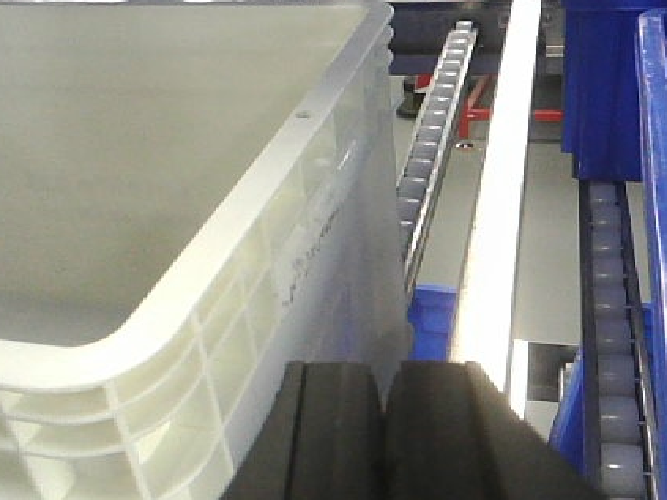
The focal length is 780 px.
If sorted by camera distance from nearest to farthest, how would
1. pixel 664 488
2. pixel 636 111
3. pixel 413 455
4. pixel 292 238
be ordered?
pixel 413 455, pixel 664 488, pixel 292 238, pixel 636 111

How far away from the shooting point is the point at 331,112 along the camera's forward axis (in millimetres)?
296

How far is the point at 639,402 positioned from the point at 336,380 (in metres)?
0.38

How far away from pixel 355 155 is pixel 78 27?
0.20 metres

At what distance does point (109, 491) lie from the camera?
0.22 metres

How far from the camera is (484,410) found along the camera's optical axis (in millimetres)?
105

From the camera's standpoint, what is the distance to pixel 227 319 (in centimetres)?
22.8

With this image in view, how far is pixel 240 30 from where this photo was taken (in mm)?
417

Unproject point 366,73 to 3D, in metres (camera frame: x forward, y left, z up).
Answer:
(0.343, -0.015, 0.079)

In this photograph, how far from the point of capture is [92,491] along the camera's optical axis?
0.22 meters

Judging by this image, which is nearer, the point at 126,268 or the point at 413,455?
the point at 413,455

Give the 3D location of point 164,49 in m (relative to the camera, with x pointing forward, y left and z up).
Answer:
(0.435, 0.093, 0.111)

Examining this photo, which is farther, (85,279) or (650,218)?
(85,279)

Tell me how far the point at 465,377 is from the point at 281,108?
0.34m

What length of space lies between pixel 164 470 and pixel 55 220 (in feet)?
1.14

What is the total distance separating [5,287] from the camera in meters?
0.57

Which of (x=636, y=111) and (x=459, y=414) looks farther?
(x=636, y=111)

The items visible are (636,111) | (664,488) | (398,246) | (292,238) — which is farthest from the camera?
(636,111)

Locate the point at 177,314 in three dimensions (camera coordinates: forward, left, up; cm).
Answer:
(20.1, 3.9, -1.6)

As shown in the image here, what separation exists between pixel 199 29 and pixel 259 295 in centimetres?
22.5

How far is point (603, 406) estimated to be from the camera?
0.45 m

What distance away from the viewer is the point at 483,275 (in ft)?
1.71

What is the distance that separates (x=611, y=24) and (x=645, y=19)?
46 millimetres
